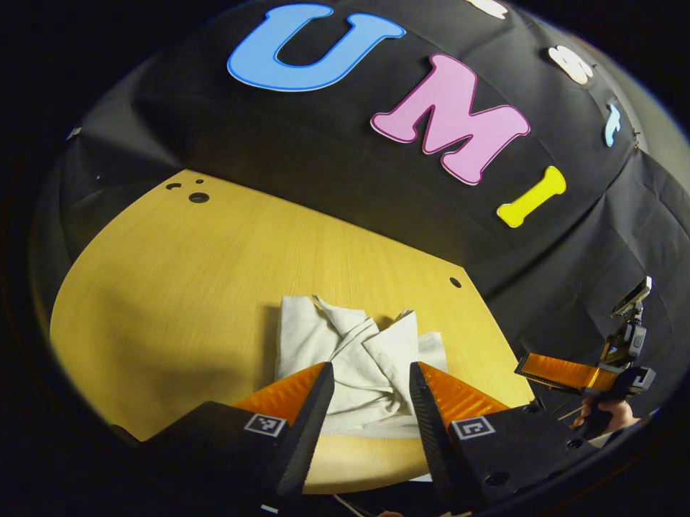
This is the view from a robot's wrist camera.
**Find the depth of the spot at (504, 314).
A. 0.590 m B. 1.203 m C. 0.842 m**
C. 0.842 m

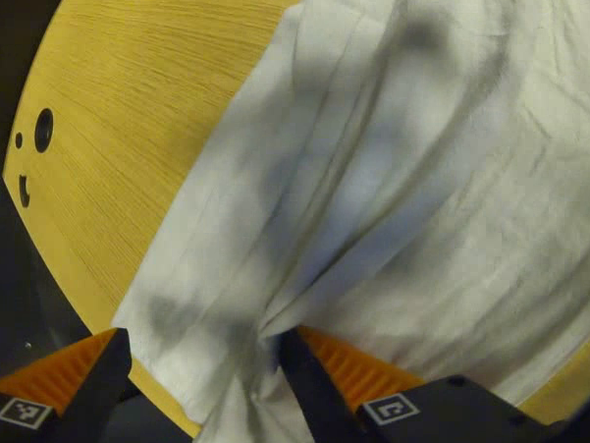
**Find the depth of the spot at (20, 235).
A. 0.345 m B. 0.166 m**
A. 0.345 m

